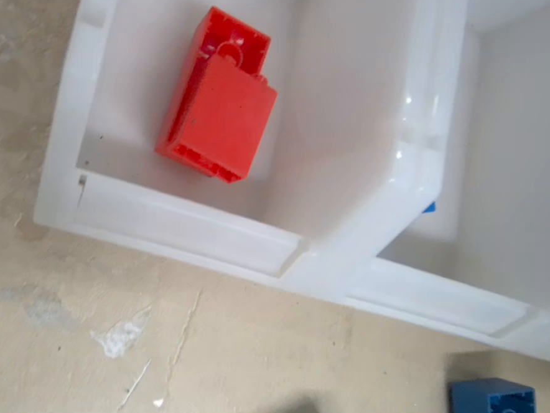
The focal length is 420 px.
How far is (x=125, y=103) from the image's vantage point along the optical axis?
19.1 centimetres

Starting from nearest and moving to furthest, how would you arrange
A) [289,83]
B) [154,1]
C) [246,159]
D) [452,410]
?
[246,159]
[154,1]
[289,83]
[452,410]

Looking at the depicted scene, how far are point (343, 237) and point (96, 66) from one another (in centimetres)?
10.9

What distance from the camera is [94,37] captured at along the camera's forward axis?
0.369 ft

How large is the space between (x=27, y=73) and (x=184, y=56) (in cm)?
7.7

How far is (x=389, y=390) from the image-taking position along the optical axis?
0.849 feet

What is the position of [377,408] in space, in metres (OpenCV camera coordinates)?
(0.050, 0.102, 0.254)

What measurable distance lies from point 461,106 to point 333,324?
147 mm

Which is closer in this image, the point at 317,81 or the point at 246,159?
the point at 246,159

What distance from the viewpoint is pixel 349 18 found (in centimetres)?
20.5

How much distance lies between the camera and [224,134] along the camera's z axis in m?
0.172

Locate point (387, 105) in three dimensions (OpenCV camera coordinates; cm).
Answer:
(3.6, -3.3, 17.0)

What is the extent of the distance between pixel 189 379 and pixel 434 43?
0.537 ft

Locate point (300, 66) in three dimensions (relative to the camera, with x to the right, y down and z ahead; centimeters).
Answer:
(1.0, -6.6, 22.9)

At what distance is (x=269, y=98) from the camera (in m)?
0.184

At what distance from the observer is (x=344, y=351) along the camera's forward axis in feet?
0.808

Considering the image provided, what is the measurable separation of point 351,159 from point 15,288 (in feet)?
0.485

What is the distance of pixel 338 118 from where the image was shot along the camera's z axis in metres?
0.190

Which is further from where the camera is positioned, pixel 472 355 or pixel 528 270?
pixel 472 355

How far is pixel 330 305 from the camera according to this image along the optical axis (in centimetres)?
24.4

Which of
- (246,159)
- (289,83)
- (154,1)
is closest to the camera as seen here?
(246,159)

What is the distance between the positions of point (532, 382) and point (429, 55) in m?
0.223

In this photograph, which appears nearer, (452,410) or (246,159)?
(246,159)
